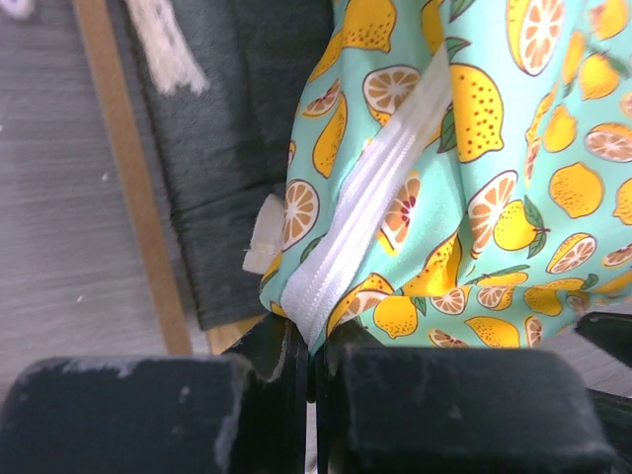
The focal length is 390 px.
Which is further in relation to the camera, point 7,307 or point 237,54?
point 7,307

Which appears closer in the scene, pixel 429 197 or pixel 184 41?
pixel 429 197

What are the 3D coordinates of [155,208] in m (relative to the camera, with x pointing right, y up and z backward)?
(-0.058, 0.011, -0.138)

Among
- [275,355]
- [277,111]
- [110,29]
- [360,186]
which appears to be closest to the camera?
[275,355]

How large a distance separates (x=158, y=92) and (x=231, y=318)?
0.103m

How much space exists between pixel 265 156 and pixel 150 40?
0.067 metres

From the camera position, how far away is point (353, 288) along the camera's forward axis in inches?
3.90

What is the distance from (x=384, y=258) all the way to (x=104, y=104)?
0.107 meters

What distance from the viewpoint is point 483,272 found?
14.2 centimetres

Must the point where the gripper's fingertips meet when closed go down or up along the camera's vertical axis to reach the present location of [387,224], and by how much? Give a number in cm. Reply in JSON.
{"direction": "up", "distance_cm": 2.2}

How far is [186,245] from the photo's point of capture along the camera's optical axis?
0.172m

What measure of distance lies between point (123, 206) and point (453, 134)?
203mm

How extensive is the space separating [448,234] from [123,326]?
210 mm

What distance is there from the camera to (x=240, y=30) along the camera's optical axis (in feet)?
0.597

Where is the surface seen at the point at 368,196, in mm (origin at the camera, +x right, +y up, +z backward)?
(14, 11, -102)

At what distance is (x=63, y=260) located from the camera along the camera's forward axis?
0.223 m

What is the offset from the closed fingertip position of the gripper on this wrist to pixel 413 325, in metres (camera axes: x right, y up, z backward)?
(0.045, -0.019, -0.017)

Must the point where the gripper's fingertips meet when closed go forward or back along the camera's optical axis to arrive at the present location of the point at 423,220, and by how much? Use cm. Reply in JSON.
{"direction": "back", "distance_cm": 4.3}

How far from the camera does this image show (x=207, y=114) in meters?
0.171

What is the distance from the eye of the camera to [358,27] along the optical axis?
0.391 feet

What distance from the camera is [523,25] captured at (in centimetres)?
10.1

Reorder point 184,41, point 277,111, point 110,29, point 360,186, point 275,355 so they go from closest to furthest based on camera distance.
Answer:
point 275,355, point 360,186, point 110,29, point 184,41, point 277,111

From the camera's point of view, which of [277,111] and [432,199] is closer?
[432,199]

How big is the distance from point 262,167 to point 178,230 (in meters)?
0.049

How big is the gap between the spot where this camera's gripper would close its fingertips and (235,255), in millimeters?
48

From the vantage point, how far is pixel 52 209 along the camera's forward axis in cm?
21.9

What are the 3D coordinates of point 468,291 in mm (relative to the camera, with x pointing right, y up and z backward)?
(68, -24, -173)
